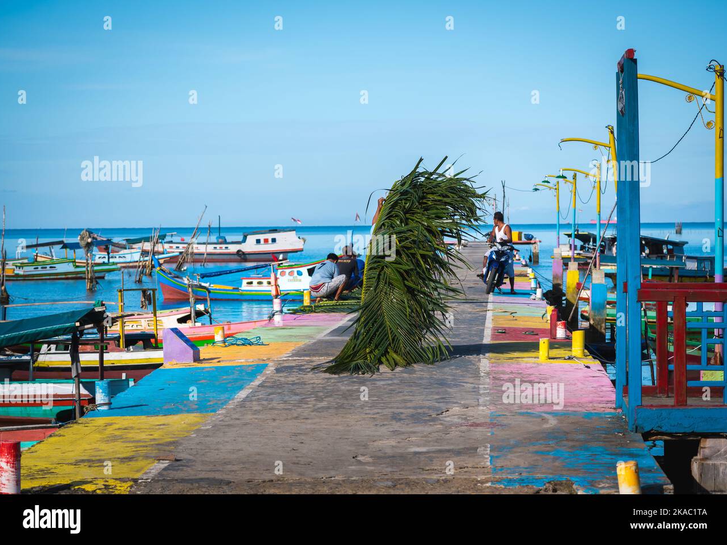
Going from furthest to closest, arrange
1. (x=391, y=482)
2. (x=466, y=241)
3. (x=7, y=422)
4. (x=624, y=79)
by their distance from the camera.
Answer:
1. (x=7, y=422)
2. (x=466, y=241)
3. (x=624, y=79)
4. (x=391, y=482)

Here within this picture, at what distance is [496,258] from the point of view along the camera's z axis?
21008 millimetres

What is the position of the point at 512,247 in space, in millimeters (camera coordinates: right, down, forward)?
(4102, -699, 20383)

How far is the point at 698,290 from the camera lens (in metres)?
7.58

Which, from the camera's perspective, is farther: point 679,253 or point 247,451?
point 679,253

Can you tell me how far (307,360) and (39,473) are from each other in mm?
5764

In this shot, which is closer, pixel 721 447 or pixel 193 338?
pixel 721 447

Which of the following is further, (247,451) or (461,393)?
(461,393)

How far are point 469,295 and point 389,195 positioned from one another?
11278 millimetres

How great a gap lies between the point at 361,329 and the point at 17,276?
75.9 metres

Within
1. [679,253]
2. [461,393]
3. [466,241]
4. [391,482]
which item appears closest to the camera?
[391,482]

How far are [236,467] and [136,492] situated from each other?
950 mm

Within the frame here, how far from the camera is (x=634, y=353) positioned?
25.2ft

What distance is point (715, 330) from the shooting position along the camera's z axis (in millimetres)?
15579

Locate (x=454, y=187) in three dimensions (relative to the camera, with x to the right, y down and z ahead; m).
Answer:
(1.42, -1.32, 11.56)

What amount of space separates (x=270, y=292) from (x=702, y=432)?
136 ft

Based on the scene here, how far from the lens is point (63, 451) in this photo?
7.54 meters

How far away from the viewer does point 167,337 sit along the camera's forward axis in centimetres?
1255

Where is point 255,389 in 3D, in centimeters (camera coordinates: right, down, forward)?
(-147, 159, 1007)

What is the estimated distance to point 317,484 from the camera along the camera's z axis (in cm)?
630

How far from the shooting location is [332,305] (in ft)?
66.3

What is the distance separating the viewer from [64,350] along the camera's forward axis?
22158mm

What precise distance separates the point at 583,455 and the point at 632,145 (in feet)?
10.8
